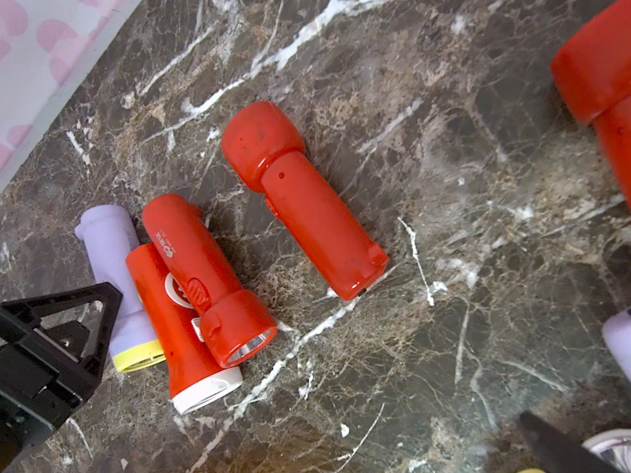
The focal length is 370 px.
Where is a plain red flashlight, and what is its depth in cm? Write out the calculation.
Pixel: (262, 143)
Edge pixels: (239, 113), (366, 288)
Span in pixels = sqrt((366 - 239)^2 + (288 - 113)^2) = 216 px
Actual span ≈ 13.0 cm
Depth = focal length * actual span / span in pixels = 370 * 13.0 / 216 = 22.3 cm
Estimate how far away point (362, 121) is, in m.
0.242
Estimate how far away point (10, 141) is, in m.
0.371
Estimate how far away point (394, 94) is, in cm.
23.8
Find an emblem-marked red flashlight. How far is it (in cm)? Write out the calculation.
Pixel: (236, 325)
Edge pixels: (156, 198), (254, 354)
Span in pixels = sqrt((254 - 156)^2 + (354 - 198)^2) = 184 px
Actual span ≈ 12.5 cm
Depth = focal length * actual span / span in pixels = 370 * 12.5 / 184 = 25.1 cm
